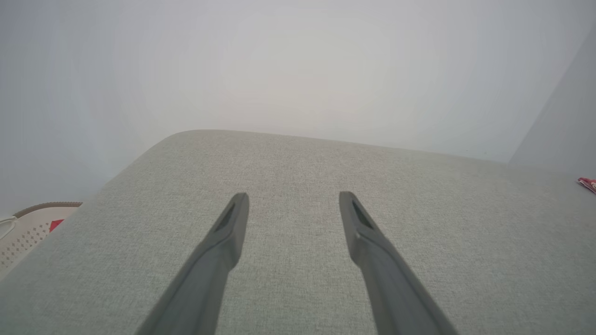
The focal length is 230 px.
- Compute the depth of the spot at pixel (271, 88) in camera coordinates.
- The camera is separated from the spot at pixel (271, 88) by 632 millimetres.
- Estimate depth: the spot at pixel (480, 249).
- In camera coordinates, the spot at pixel (480, 249) has a depth of 270 millimetres.
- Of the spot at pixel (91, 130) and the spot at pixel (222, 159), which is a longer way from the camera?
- Between the spot at pixel (91, 130) and the spot at pixel (222, 159), the more distant from the lens is the spot at pixel (91, 130).
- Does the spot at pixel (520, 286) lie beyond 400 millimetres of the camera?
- No.
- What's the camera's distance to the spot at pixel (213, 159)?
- The camera sees the spot at pixel (213, 159) at a depth of 388 millimetres.
